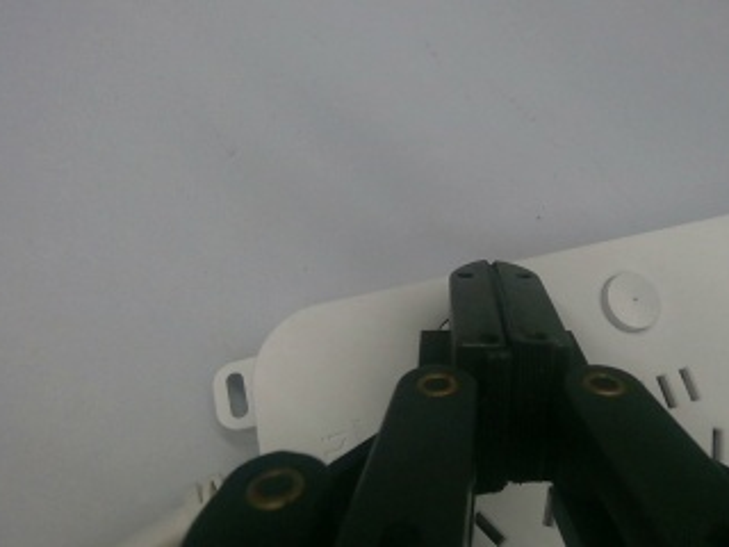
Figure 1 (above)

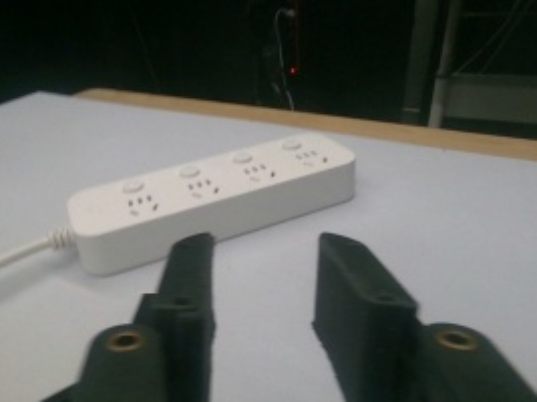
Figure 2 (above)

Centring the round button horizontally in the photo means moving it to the right.
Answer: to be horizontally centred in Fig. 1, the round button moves left.
